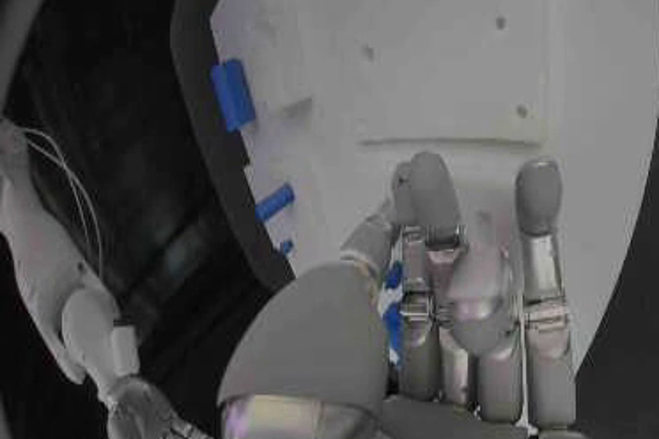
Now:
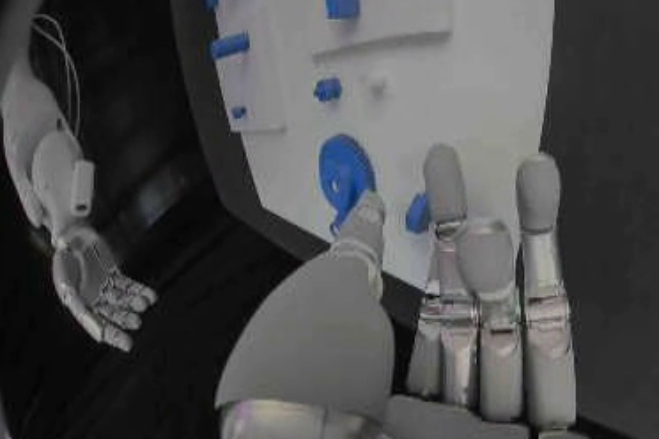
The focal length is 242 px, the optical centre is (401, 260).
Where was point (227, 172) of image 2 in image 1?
[264, 262]
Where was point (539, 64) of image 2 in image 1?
[600, 299]
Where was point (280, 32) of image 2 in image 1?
[330, 192]
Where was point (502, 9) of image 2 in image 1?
[578, 256]
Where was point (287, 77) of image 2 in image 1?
[342, 234]
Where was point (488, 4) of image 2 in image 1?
[566, 249]
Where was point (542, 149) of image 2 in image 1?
[590, 343]
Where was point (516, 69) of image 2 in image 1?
[580, 301]
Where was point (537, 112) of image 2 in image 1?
[591, 328]
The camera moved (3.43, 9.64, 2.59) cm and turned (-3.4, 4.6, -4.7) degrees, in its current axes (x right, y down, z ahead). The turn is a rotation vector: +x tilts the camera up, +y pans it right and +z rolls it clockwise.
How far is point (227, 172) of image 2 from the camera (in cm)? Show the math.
Same point in image 1: (264, 262)
Lens distortion: too large to triangulate
Depth ≈ 40.8 cm
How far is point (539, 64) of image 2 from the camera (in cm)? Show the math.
Same point in image 1: (600, 299)
Lens distortion: too large to triangulate
Depth ≈ 9.1 cm
